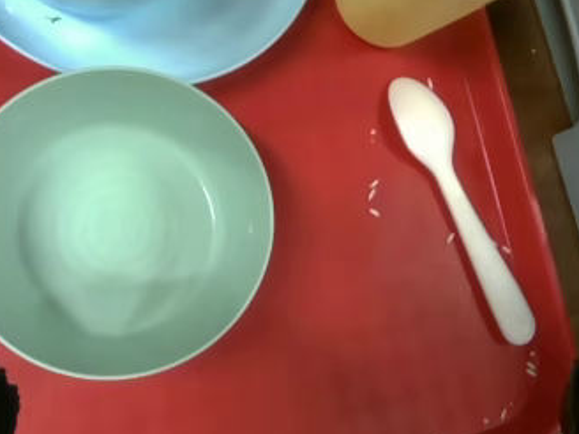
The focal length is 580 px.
Camera-to-surface at (309, 29) range? A rough figure will do. Don't use digits.
thirty centimetres
Camera-to-surface at (452, 401) range? A rough figure will do. Don't use digits.
thirty centimetres
Camera-to-surface at (569, 299) range? A rough figure will do. Don't use digits.
thirty-four centimetres
Camera-to-surface at (327, 323) range? A rough figure will do. Don't use digits.
twenty-nine centimetres
